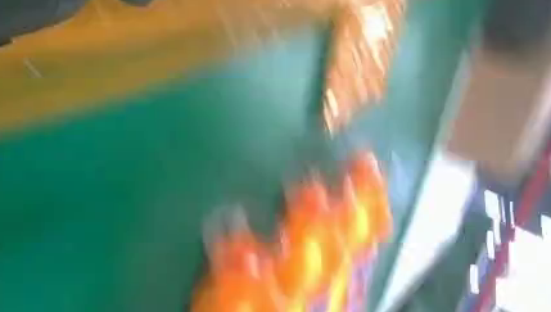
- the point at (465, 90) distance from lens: 0.924 meters
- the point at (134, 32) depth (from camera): 0.274 meters
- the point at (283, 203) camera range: 0.539 meters
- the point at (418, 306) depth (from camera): 2.760 meters
